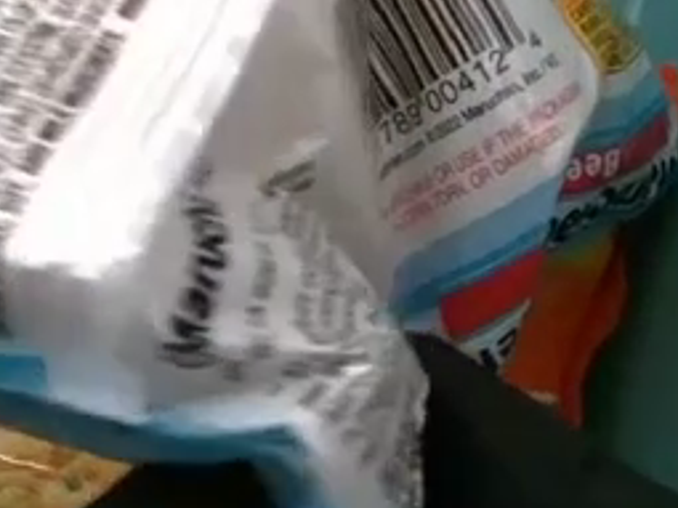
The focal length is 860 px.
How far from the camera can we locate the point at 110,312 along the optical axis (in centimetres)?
6.3

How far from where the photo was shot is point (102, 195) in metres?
0.065

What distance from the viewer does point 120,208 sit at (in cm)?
6.5

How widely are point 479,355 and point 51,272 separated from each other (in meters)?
0.062

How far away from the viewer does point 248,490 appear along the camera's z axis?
0.222ft

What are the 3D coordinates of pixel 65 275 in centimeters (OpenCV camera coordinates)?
(-2.0, 0.2, 6.2)

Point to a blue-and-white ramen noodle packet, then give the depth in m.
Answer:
(75, 134), 0.068 m

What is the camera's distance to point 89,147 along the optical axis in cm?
6.7

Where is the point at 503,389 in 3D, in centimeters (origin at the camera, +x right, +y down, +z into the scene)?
(1.7, 1.4, 9.1)

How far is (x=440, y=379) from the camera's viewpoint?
93 mm

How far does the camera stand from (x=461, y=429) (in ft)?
0.274

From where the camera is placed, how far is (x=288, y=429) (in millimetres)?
67
